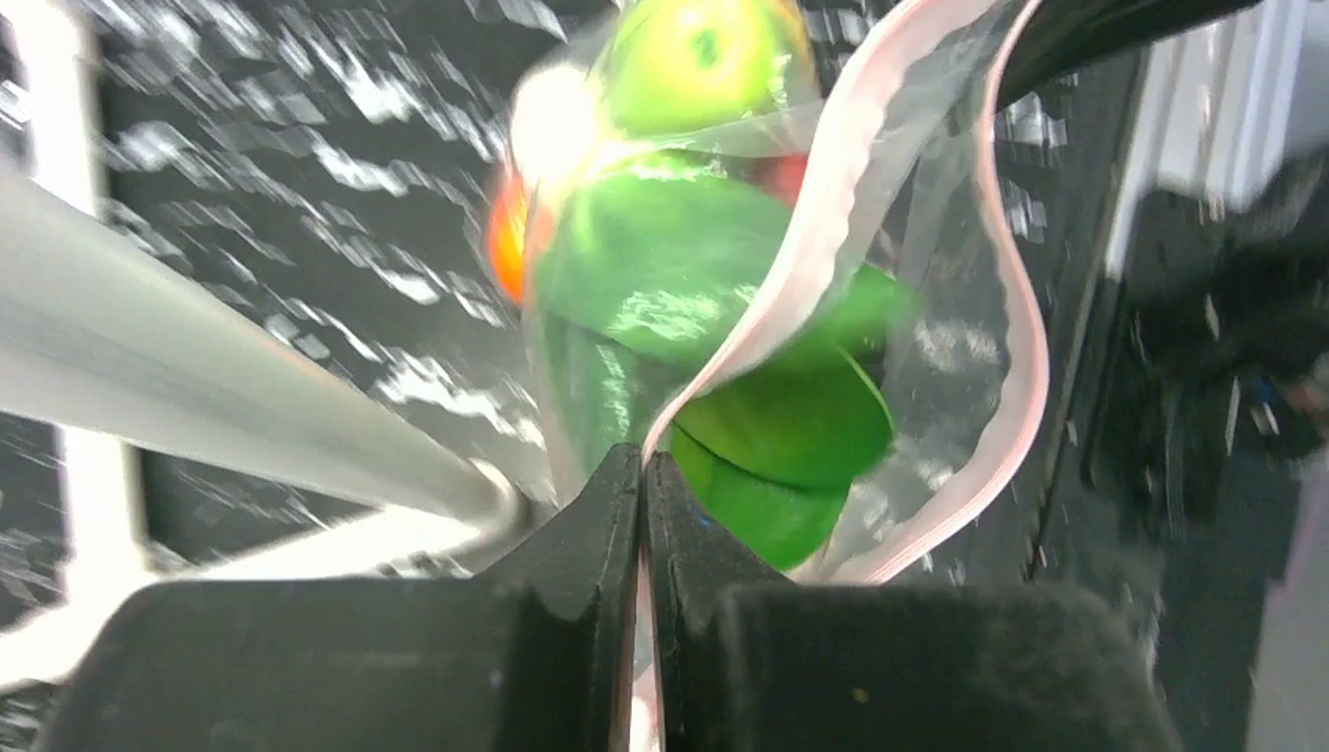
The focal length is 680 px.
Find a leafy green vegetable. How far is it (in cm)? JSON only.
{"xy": [795, 423], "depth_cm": 16.4}
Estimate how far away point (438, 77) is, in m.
0.424
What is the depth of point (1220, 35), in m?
0.448
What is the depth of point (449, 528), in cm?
32.9
